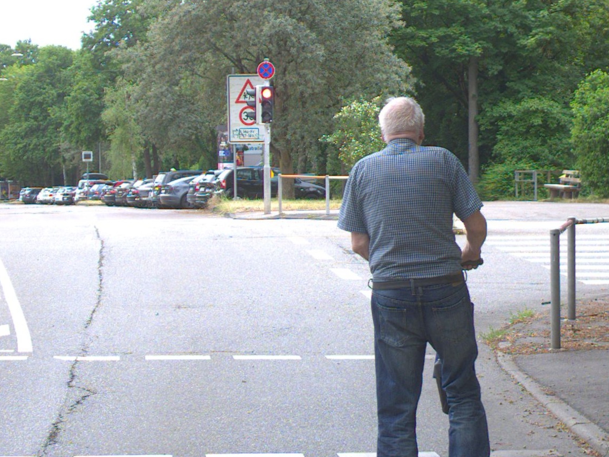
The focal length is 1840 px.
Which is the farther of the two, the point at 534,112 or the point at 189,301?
the point at 534,112

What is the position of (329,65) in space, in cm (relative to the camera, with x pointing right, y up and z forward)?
(69, 453, 5119)

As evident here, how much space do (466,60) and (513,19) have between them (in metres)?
2.09

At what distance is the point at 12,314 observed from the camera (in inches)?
707

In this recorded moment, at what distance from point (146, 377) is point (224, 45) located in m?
40.1

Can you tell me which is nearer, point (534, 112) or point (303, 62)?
point (303, 62)

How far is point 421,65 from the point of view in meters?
52.8

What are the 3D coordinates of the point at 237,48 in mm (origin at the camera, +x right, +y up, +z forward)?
(-2036, 5379, 55183)

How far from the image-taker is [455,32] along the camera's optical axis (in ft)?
198

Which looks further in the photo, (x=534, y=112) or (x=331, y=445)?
(x=534, y=112)

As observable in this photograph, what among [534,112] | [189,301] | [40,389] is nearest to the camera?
[40,389]

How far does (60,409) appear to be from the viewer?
11678 millimetres

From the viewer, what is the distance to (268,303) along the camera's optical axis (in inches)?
760

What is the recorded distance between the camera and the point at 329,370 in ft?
44.9

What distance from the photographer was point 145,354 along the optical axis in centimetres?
1469

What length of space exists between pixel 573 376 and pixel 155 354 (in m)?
3.51

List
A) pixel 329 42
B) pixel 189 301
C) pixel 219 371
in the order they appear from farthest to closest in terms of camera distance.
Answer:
1. pixel 329 42
2. pixel 189 301
3. pixel 219 371

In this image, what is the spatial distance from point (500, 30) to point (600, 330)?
45.0 meters

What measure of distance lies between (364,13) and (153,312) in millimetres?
34505

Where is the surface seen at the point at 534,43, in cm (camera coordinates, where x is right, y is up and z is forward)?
(768, 613, 6101)

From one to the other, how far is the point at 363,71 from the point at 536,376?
4188 cm

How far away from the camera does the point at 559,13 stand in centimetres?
6055

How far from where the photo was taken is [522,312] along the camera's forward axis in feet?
61.1
